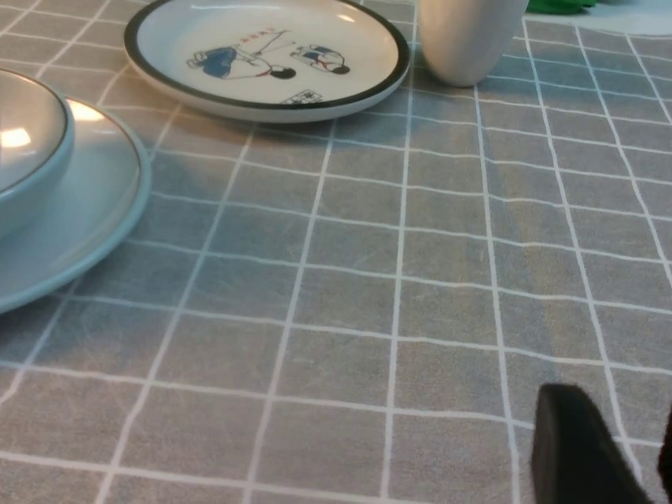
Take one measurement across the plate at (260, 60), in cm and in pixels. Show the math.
Physical span ≈ 18.0 cm
Opposite edges: (131, 61), (409, 61)
Span in the image = 409 − 131 = 278 px
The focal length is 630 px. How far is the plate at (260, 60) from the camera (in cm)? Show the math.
Depth = focal length × physical span / span in the image = 630 × 18.0 / 278 = 40.8 cm
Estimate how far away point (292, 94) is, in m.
0.423
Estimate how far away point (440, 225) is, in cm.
35.2
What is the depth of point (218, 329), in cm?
27.9
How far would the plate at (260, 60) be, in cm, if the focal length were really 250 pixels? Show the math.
Depth = focal length × physical span / span in the image = 250 × 18.0 / 278 = 16.2 cm
